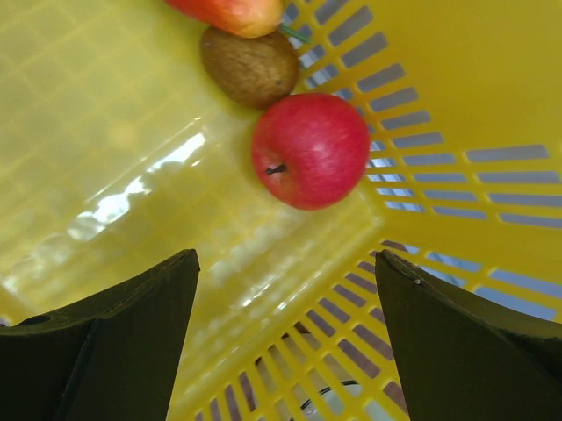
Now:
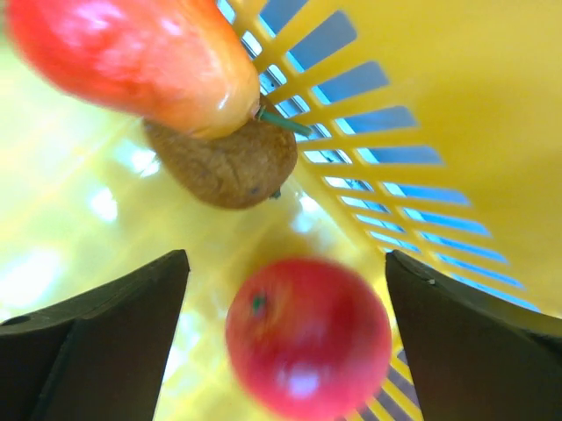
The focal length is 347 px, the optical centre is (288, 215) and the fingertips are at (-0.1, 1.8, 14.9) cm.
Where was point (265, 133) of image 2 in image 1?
[284, 46]
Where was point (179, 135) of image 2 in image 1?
[231, 44]
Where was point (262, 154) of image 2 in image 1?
[283, 58]
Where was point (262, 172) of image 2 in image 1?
[283, 69]
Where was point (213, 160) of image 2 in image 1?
[252, 62]
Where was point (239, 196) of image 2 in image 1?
[269, 86]
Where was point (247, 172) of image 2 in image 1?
[274, 69]
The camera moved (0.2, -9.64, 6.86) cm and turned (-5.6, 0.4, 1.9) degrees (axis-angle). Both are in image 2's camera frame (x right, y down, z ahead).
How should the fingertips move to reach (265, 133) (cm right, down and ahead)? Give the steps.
Match in image 1: (284, 46)
Lens distortion: small
Corrected for the turn = (284, 46) rotated by (5.6, -0.4, -1.9) degrees = (275, 2)
Parallax in y = 2 − 133 = -131 px
Pixels from centre = 2 − 215 = -213 px
Depth = (focal length × move down − pixels from centre × move ahead) ÷ parallax = (347 × (-9.64) − (-213) × 6.86) ÷ (-131) = (-3345.08 − (-1461.18)) ÷ (-131) = -1883.9 ÷ (-131) = 14.4 cm
Right of the camera = (x − centre x) × depth ÷ focal length = (265 − 288) × 14.4 ÷ 347 = -1.0 cm
Down from the camera = (y − centre y) × depth ÷ focal length = (133 − 215) × 14.4 ÷ 347 = -3.4 cm
Offset = (right, down, depth) − fingertips = (-1.0, -3.4, 14.4) − (-0.1, 1.8, 14.9) = (-0.9, -5.2, -0.5) cm
Is that point where the fingertips would close? no
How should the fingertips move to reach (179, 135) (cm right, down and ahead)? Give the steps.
Match in image 1: (231, 44)
Lens distortion: small
Corrected for the turn = (231, 44) rotated by (5.6, -0.4, -1.9) degrees = (219, 2)
Parallax in y = 2 − 135 = -133 px
Pixels from centre = 2 − 215 = -213 px
Depth = (focal length × move down − pixels from centre × move ahead) ÷ parallax = (347 × (-9.64) − (-213) × 6.86) ÷ (-133) = (-3345.08 − (-1461.18)) ÷ (-133) = -1883.9 ÷ (-133) = 14.2 cm
Right of the camera = (x − centre x) × depth ÷ focal length = (179 − 288) × 14.2 ÷ 347 = -4.5 cm
Down from the camera = (y − centre y) × depth ÷ focal length = (135 − 215) × 14.2 ÷ 347 = -3.3 cm
Offset = (right, down, depth) − fingertips = (-4.5, -3.3, 14.2) − (-0.1, 1.8, 14.9) = (-4.4, -5.1, -0.7) cm
Is that point where the fingertips would close? no
